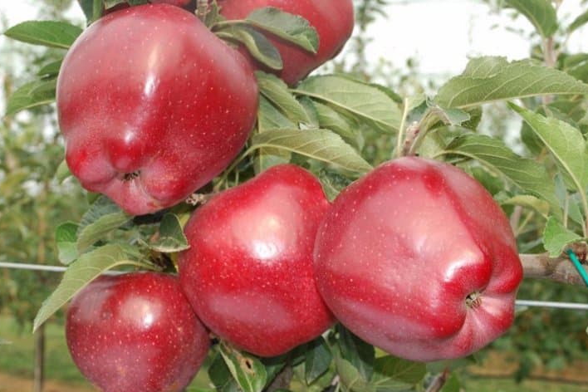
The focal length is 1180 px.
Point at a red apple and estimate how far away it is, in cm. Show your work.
Position in the image: (419, 261)
Edge pixels: (336, 198), (506, 329)
Size in the image = √((506 - 336)² + (329 - 198)²) = 215 px
Actual size ≈ 8.4 cm
Distance from the camera = focal length × actual size / size in the image = 1180 × 8.4 / 215 = 46.1 cm
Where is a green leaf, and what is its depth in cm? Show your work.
Position in the image: (504, 83)
Edge pixels: (438, 91), (585, 85)
Size in the image = √((585 - 438)² + (91 - 85)²) = 147 px
Actual size ≈ 6.2 cm
Distance from the camera = focal length × actual size / size in the image = 1180 × 6.2 / 147 = 49.8 cm
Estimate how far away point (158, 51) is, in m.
0.481
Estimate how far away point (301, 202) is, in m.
0.509
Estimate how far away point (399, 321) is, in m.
0.455
